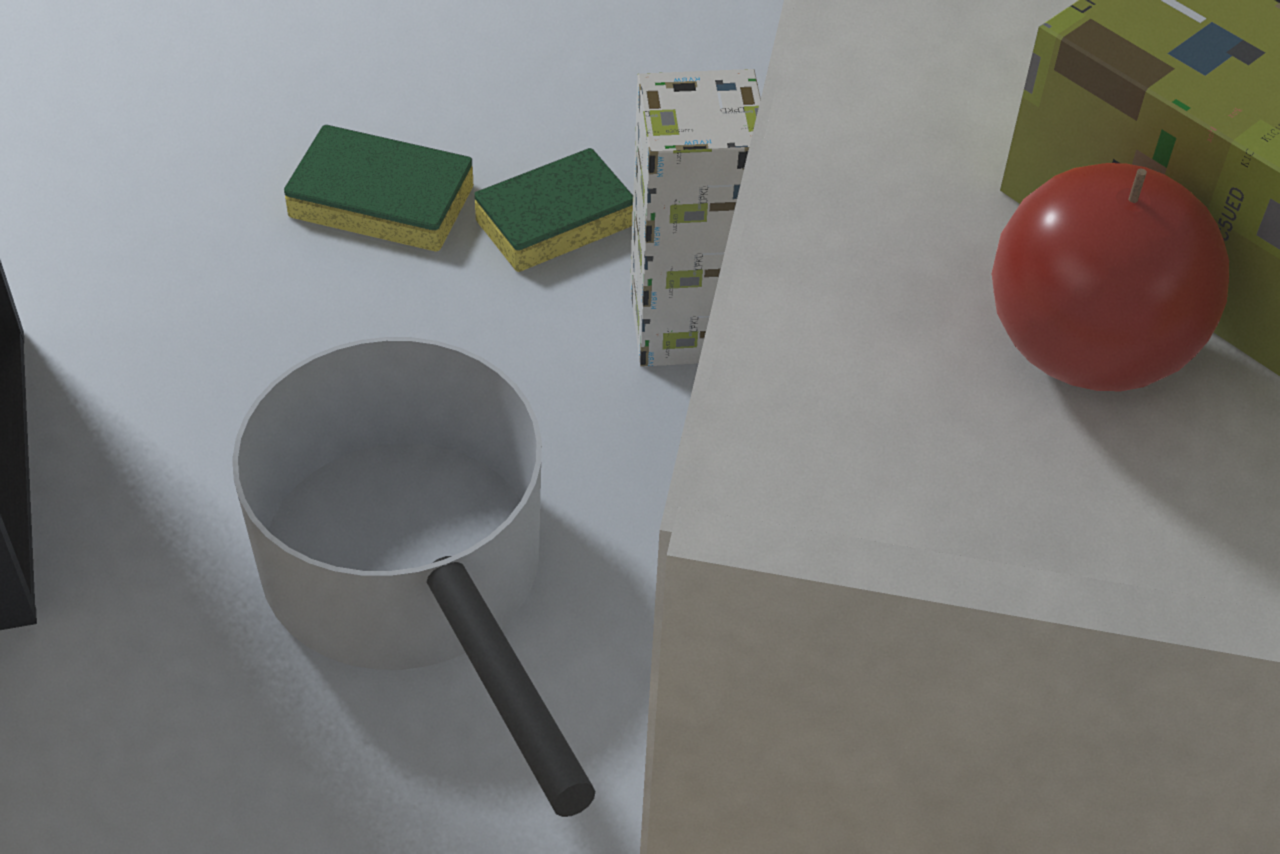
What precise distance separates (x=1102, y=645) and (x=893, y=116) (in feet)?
0.677

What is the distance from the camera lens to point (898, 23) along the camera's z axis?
0.655 m

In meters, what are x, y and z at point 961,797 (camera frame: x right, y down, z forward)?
(0.097, 0.112, 0.571)

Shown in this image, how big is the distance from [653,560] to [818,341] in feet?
1.878

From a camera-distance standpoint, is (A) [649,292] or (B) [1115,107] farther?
(A) [649,292]

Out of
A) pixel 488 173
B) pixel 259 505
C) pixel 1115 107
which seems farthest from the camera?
pixel 488 173

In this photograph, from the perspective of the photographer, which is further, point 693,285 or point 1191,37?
point 693,285

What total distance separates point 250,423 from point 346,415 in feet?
0.280

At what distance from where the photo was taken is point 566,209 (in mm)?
1270

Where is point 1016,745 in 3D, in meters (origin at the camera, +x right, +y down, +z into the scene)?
(0.108, 0.091, 0.543)

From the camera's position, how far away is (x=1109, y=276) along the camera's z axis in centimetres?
50.5

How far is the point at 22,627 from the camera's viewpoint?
1.077 meters

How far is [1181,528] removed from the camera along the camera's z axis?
518mm

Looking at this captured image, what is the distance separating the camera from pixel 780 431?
0.536 meters

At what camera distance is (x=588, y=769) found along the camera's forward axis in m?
1.029

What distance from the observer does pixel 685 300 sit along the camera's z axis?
1.173m

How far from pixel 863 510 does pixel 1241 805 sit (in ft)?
0.471
